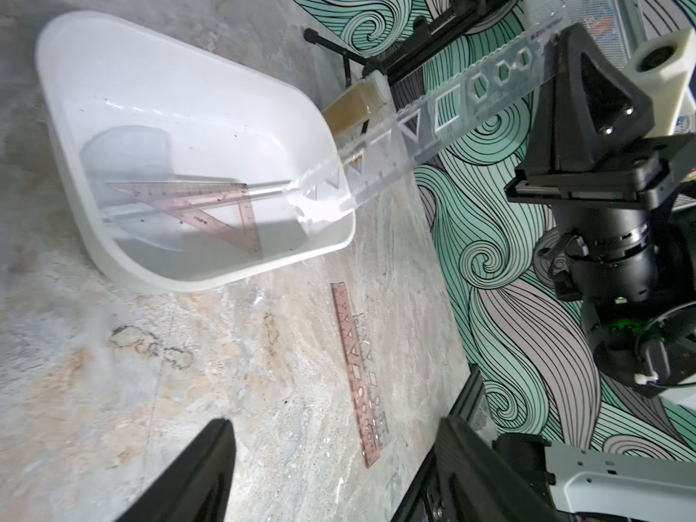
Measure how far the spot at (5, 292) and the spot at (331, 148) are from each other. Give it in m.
The distance is about 0.275m.
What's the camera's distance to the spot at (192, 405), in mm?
I'd say 211mm.
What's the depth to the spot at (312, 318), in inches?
About 13.2in.
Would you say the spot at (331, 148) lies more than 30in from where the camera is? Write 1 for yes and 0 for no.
0
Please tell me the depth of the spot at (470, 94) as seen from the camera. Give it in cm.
Roughly 18.7cm.
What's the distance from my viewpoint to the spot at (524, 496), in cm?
That's 6.3cm.
